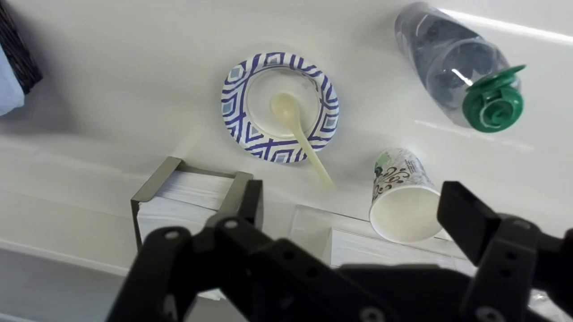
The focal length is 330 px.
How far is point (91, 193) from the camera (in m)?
0.604
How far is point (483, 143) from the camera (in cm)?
43.1
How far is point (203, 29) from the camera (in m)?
0.409
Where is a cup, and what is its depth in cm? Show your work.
Location: (404, 222)
Endpoints: (400, 148), (406, 242)
Span in the image = sqrt((406 - 400)^2 + (242 - 148)^2) = 94 px
Physical span ≈ 12.4 cm
Distance = focal length * physical span / span in the image = 330 * 12.4 / 94 = 43.5 cm
